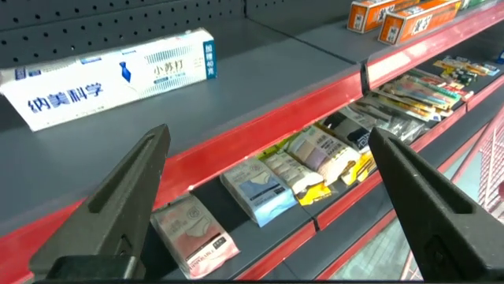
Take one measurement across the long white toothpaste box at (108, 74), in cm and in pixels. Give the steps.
Actual size ≈ 6.3 cm
Edge pixels: (103, 51), (115, 106)
Size in pixels = √((115 − 103)² + (106 − 51)²) = 56 px
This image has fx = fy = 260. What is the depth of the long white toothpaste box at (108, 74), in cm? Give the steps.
Depth = focal length × actual size / size in pixels = 260 × 6.3 / 56 = 29.2 cm
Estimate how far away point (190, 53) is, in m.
0.32
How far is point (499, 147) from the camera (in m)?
0.69
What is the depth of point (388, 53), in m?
0.40
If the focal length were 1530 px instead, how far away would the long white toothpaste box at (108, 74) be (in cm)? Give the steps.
Depth = focal length × actual size / size in pixels = 1530 × 6.3 / 56 = 172.1 cm
